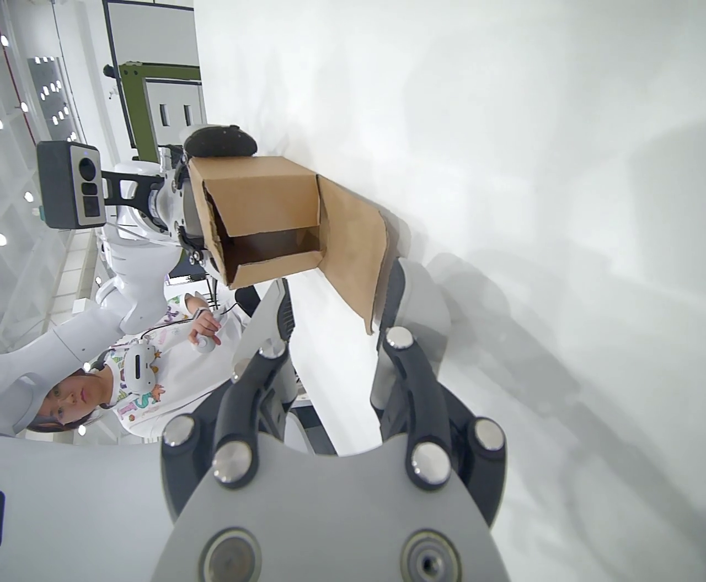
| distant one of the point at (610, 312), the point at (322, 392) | the point at (322, 392) |
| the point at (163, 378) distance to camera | 81 centimetres |
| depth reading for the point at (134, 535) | 31 centimetres |
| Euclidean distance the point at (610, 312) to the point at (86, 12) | 604 centimetres |
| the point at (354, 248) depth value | 16 centimetres |
